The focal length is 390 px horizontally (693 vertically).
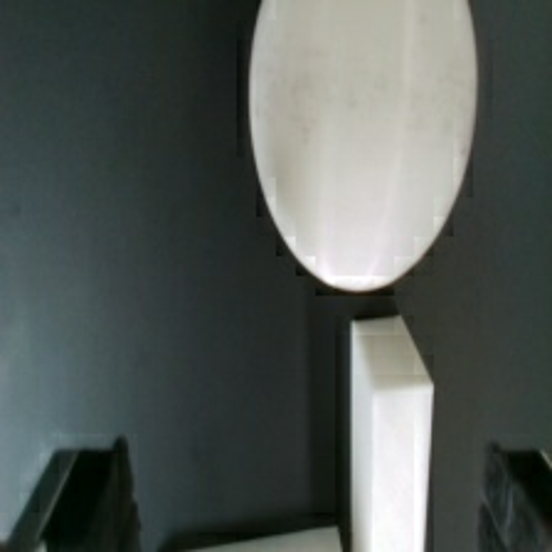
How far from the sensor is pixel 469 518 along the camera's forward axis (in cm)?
18.9

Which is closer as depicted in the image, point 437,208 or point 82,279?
point 437,208

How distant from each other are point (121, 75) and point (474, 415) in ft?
0.54

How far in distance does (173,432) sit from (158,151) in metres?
0.07

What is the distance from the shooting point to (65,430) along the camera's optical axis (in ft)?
0.53

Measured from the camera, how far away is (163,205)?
14.5 cm

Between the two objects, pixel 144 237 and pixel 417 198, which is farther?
pixel 144 237

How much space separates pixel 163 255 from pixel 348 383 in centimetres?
8.2

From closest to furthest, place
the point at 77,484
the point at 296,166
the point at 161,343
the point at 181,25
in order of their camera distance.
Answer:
the point at 77,484 < the point at 296,166 < the point at 181,25 < the point at 161,343

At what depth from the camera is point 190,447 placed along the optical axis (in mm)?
168

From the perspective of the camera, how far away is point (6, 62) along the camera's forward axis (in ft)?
0.43

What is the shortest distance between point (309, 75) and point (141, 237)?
8.5 centimetres

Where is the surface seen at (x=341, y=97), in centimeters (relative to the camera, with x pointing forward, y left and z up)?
(8.7, -1.4, 2.2)

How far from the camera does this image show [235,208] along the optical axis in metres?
0.15

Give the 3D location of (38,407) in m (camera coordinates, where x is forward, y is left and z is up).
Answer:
(0.158, 0.098, -0.031)

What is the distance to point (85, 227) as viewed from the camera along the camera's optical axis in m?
0.14

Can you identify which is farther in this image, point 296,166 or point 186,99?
point 186,99

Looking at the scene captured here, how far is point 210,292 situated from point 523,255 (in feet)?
0.42

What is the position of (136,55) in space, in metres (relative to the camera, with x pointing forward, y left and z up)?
(0.133, 0.049, 0.041)

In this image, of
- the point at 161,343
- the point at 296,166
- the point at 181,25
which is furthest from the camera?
the point at 161,343

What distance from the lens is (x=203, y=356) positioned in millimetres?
159

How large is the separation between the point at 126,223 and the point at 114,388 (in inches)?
1.60

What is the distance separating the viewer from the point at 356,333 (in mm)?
157
